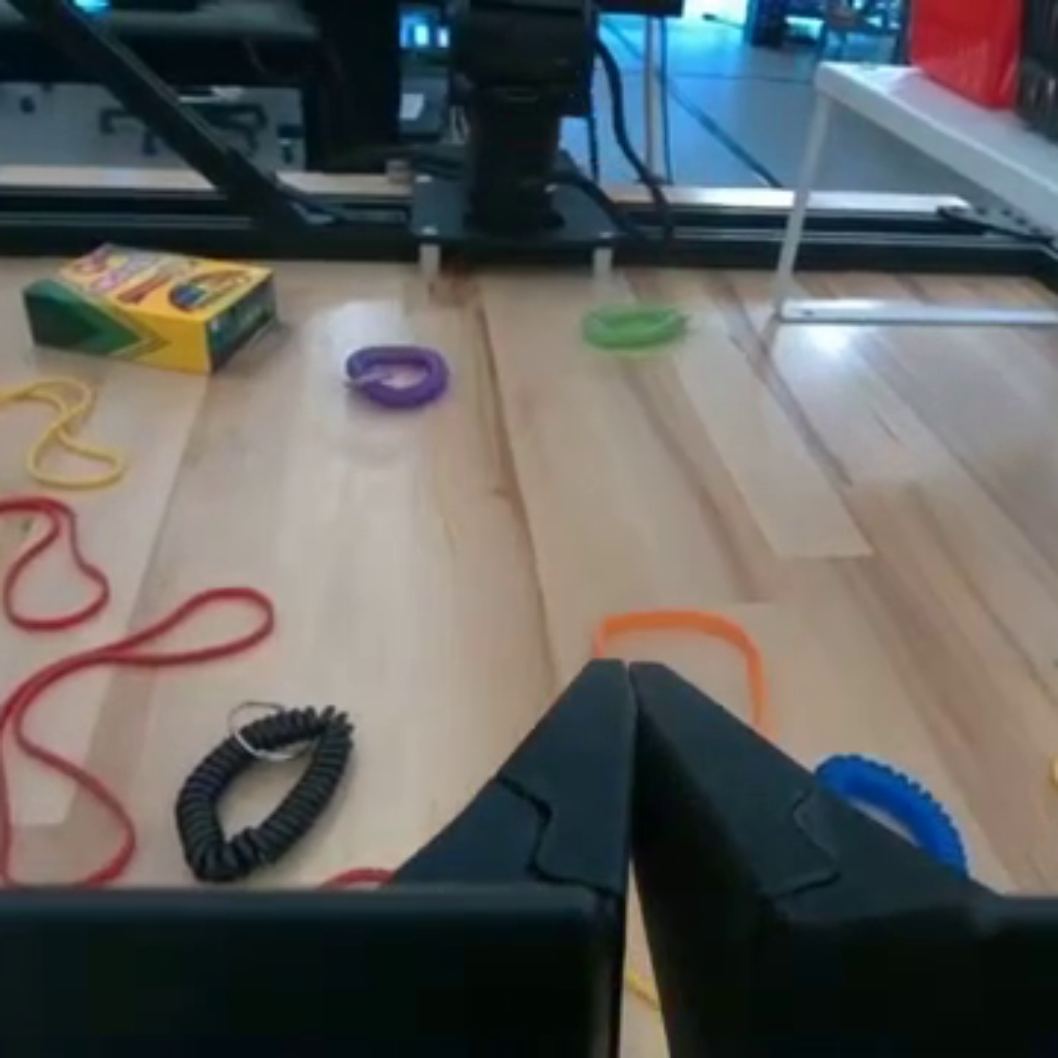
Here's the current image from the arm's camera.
Operator: How many meters is the black coil from the camera along each axis? The axes are x forward, y left, z up; give signed x, y, z.
Robot: 0.237, 0.082, -0.080
